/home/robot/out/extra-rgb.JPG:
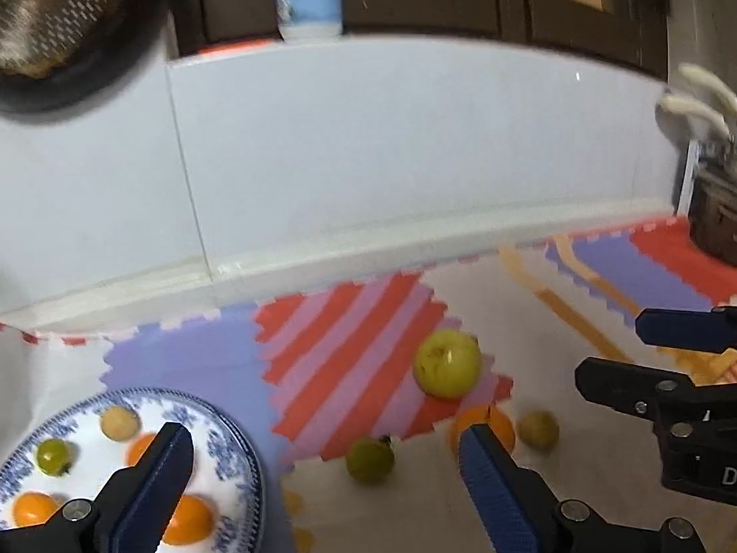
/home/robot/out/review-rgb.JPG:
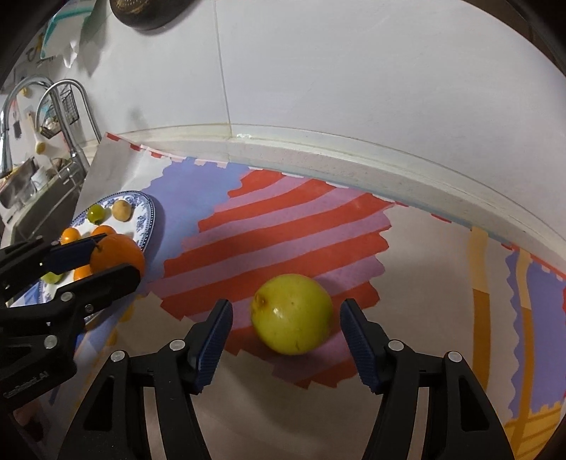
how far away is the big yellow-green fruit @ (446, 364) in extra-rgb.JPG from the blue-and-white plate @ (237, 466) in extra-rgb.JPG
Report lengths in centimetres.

Around 15.0cm.

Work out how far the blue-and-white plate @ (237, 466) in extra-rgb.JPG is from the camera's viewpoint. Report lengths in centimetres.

That's 23.9cm.

